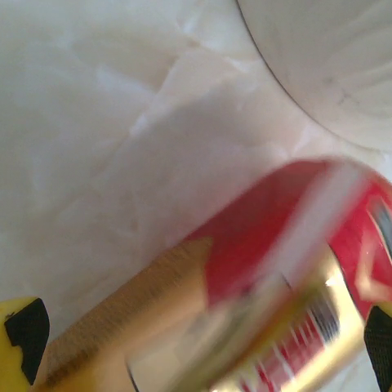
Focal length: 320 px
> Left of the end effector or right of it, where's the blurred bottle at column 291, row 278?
right
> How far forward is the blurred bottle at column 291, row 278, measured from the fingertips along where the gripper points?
0.7 cm
